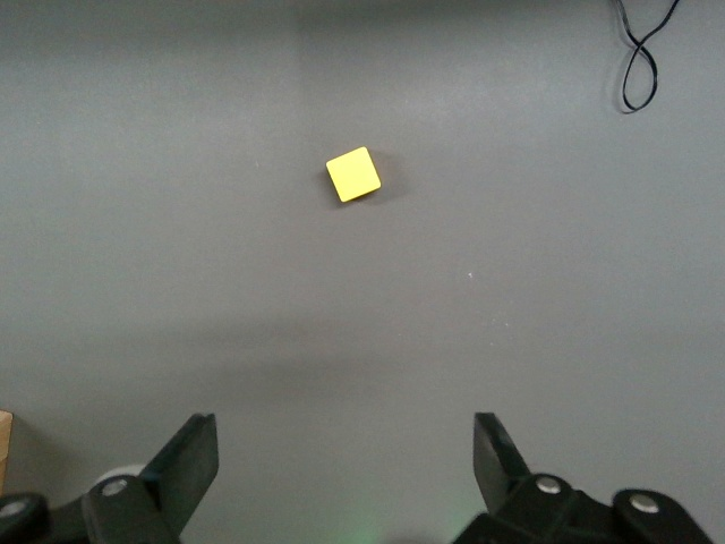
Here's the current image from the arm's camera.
**How wide do my fingers need to spread to hold the block at pixel (354,175), in centimeters? No need to be exact.**
5 centimetres

**How far off is the block at pixel (354,175) from whoever took this picture, in centimeters? No need to be exact.**
50 centimetres

